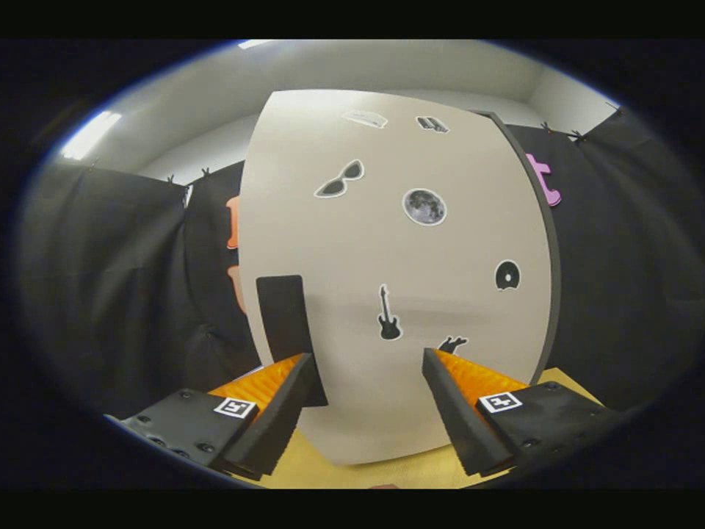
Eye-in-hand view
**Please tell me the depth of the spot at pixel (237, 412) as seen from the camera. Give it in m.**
0.070

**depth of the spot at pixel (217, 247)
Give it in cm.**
95.1

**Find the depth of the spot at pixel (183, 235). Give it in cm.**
98.7

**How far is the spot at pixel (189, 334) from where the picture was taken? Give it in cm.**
91.4

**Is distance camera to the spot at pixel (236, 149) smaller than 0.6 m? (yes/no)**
No.

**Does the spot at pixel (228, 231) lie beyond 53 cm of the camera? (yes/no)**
Yes.

